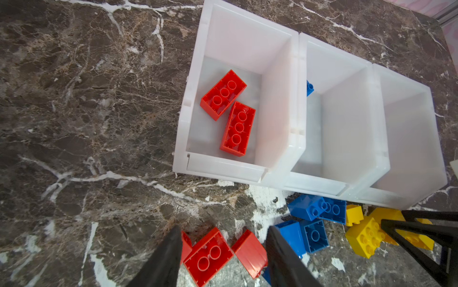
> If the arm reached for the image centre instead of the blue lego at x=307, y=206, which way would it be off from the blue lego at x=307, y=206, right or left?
left
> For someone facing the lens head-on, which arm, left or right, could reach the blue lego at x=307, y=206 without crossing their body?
left
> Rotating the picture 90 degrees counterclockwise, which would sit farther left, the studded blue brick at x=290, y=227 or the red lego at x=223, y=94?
the red lego
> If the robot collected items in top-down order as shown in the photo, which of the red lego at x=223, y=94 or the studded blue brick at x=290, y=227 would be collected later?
the studded blue brick
